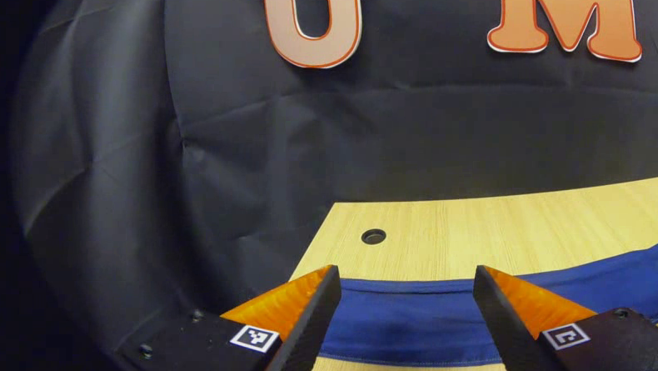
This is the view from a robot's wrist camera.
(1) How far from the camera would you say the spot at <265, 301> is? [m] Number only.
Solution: 0.113
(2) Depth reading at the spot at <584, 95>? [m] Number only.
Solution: 0.152
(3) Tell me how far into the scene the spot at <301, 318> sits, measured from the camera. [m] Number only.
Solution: 0.100
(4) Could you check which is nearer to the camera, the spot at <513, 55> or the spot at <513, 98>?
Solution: spot at <513, 55>
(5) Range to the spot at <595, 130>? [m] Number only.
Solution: 0.171
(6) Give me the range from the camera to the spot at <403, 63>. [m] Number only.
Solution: 0.204
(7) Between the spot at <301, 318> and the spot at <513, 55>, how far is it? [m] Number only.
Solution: 0.259
